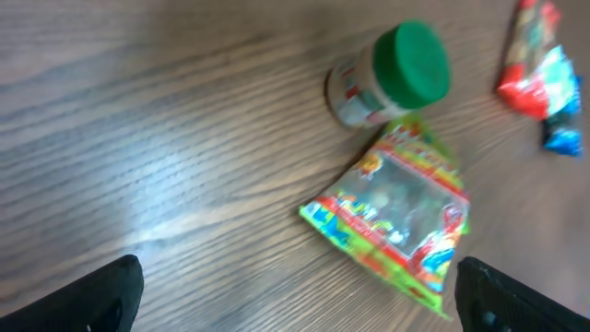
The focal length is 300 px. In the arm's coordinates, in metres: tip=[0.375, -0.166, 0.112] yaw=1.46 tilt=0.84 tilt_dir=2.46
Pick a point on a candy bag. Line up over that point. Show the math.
Candy bag: at (388, 213)
Spot straight below the gripper: (197, 252)
Error right in the picture ≈ 0.133 m
Error up in the picture ≈ 0.029 m
Picture right, in the arm's axes = (cos(yaw), sin(yaw)) = (cos(1.46), sin(1.46)) = (0.111, 0.994)
Picture up, in the arm's axes = (-sin(yaw), cos(yaw)) = (-0.994, 0.111)
Move = error right × picture right + error up × picture up = 0.133 × (0.111, 0.994) + 0.029 × (-0.994, 0.111) = (-0.014, 0.135) m
New position = tip + move = (0.375, -0.166) + (-0.014, 0.135) = (0.361, -0.031) m
Length of the move = √((-0.014)² + 0.135²) = 0.136 m
Lined up before moving (within 0.02 m)? 0.136 ≥ 0.02, so no
